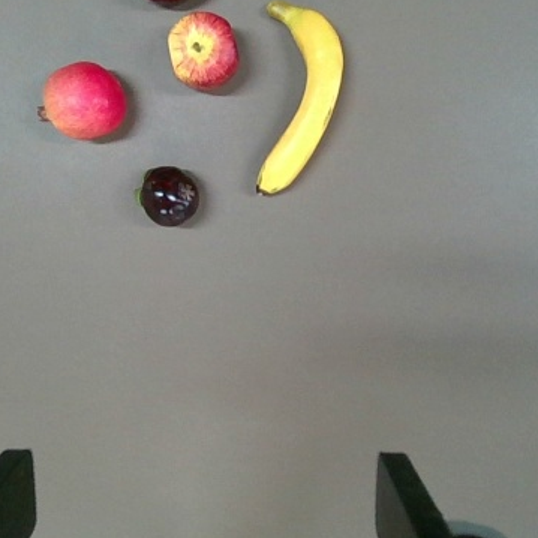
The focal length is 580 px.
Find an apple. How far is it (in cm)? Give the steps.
Location: (204, 57)
Edge pixels: (191, 14), (215, 87)
Size in pixels = sqrt((215 - 191)**2 + (87 - 14)**2) = 77 px
True size ~ 6.9 cm
Distance = focal length * true size / size in pixels = 580 * 6.9 / 77 = 52.0 cm
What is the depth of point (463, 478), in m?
0.651
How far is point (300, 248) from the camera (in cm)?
62.5
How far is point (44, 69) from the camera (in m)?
0.617
